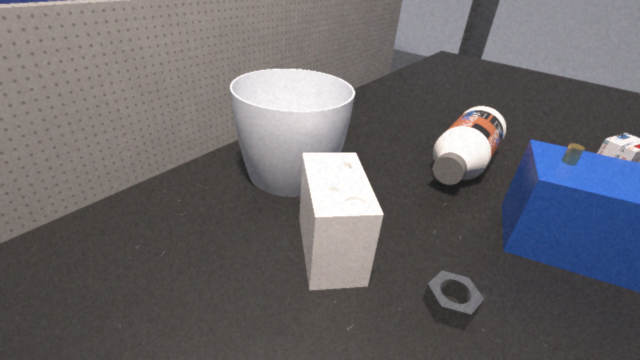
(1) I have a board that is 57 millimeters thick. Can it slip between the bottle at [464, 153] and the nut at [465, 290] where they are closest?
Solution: yes
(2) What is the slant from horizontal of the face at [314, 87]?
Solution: 87°
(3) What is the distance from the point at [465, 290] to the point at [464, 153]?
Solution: 155 millimeters
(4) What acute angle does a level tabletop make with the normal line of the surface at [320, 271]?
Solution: 0°
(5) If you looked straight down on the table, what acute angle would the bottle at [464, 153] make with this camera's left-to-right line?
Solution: 55°
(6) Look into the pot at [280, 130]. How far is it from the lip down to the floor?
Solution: 88 millimeters
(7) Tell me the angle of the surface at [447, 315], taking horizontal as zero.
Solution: 90°
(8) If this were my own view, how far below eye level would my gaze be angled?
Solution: 33°
